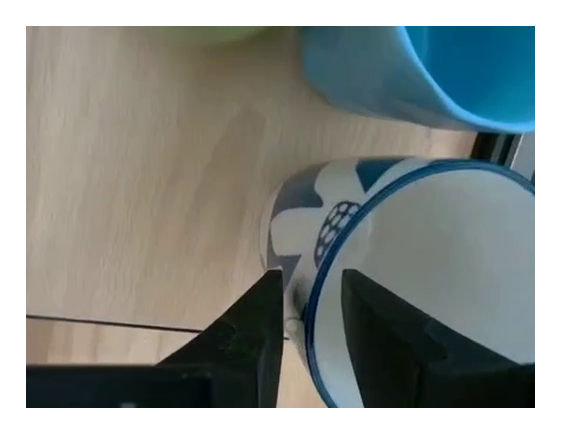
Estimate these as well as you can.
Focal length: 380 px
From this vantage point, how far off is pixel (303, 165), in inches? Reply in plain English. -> Depth: 8.1 inches.
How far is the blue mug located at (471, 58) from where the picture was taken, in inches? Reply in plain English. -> 6.2 inches, roughly.
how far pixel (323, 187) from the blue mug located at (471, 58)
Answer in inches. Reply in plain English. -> About 3.7 inches, straight-line.
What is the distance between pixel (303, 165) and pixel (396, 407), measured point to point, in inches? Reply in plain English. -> That's roughly 5.9 inches.
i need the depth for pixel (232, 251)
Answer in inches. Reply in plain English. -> Depth: 8.0 inches.
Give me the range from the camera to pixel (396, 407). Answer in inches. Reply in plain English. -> It's about 2.8 inches away.
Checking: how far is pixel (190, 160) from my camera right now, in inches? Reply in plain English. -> Roughly 7.4 inches.
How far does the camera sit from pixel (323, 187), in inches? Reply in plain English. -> It's 4.9 inches away.
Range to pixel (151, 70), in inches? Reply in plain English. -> It's about 6.8 inches away.
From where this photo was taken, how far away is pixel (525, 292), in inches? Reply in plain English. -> The depth is 4.9 inches.
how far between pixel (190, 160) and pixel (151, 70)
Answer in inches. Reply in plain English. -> Around 1.7 inches.
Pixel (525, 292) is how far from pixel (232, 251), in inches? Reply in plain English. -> Just about 5.2 inches.
